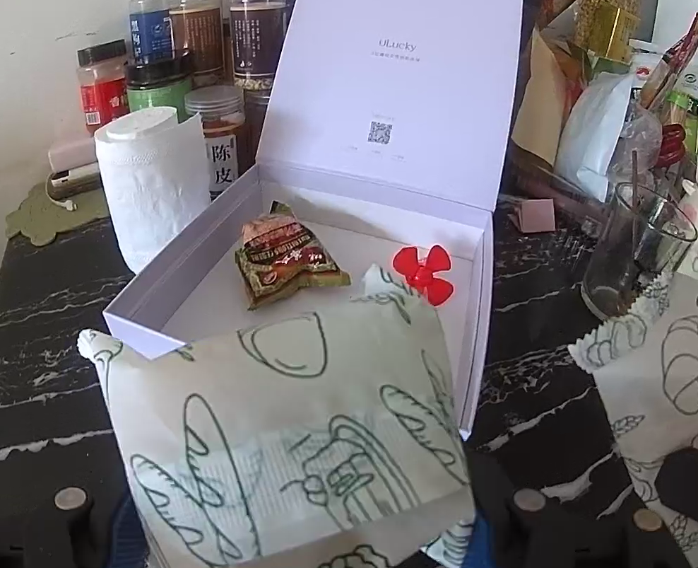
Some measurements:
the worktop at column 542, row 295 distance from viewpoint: 0.37 meters.
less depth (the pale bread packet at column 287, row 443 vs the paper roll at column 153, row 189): The pale bread packet.
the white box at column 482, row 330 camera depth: 0.26 meters.
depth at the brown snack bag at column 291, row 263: 0.32 meters.
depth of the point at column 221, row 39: 0.41 meters.
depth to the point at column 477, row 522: 0.07 meters.
